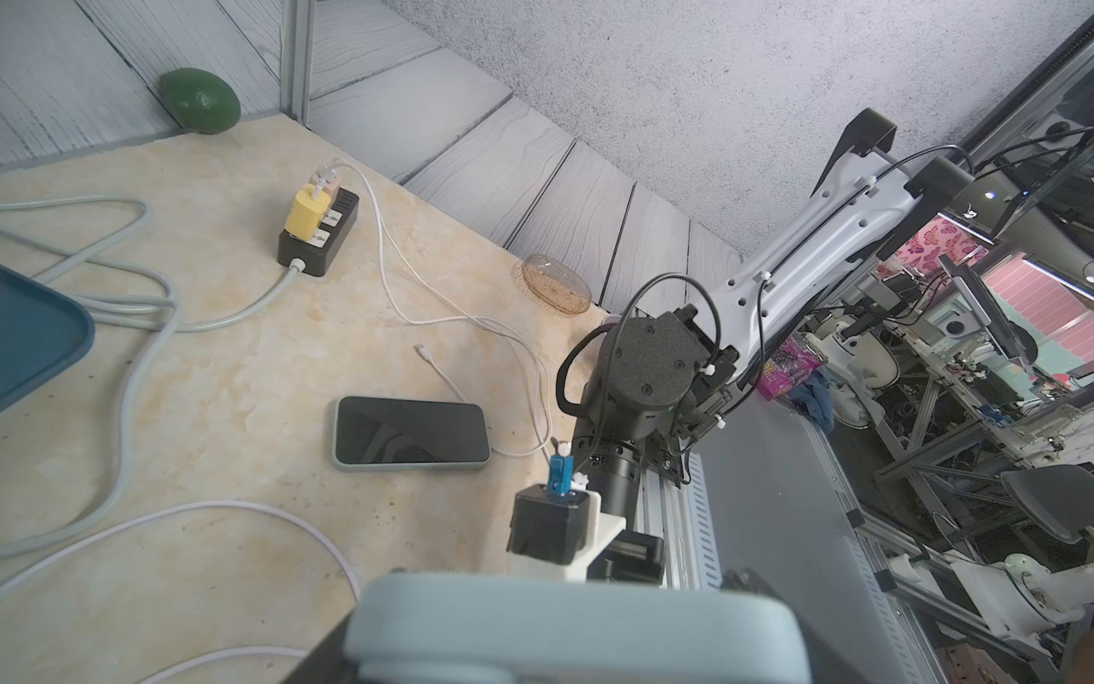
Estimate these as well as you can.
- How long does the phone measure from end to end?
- 14.3 cm.
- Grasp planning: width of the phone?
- 6.7 cm.
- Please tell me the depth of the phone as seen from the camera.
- 36.3 cm.
